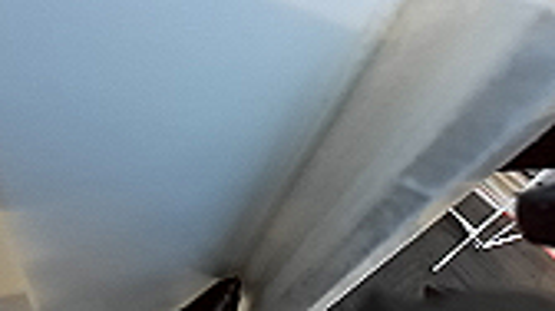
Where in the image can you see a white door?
[166, 124]

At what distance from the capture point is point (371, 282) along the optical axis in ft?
4.367
